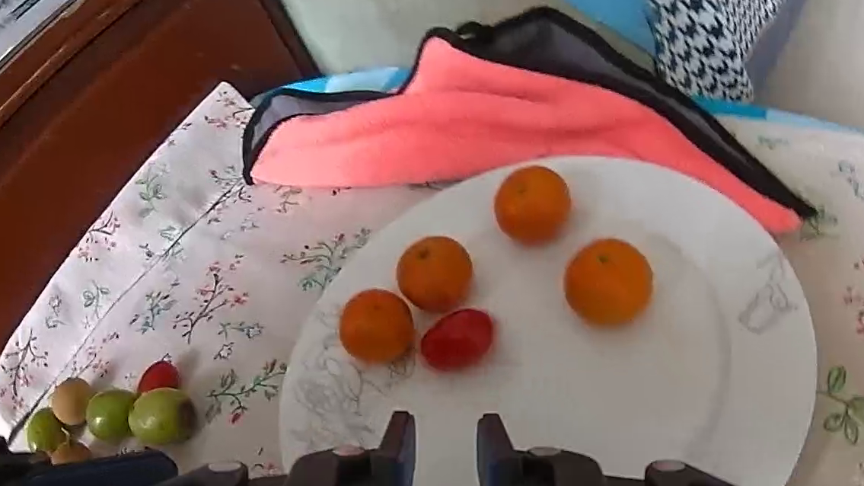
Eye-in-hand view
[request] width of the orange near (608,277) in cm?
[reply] 3.2 centimetres
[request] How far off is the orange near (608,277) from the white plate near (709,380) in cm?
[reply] 5.2 centimetres
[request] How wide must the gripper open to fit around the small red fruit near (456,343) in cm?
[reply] 2.9 centimetres
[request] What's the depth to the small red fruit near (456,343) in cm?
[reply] 21.1 centimetres
